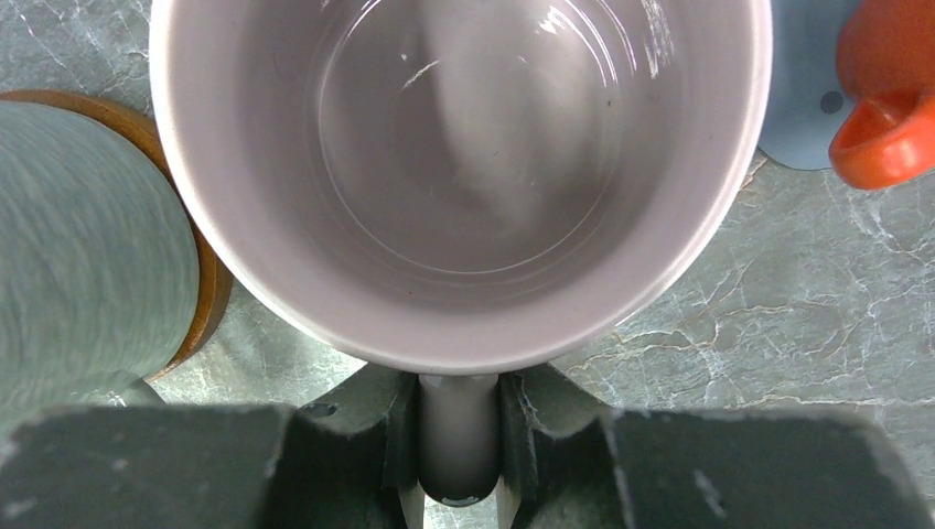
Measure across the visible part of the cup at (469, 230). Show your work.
True size ≈ 8.1 cm
Endpoints: (203, 230), (713, 230)
Size in pixels = 713 − 203 = 510 px
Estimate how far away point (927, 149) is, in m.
0.104
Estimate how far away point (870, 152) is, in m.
0.108
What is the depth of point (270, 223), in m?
0.086
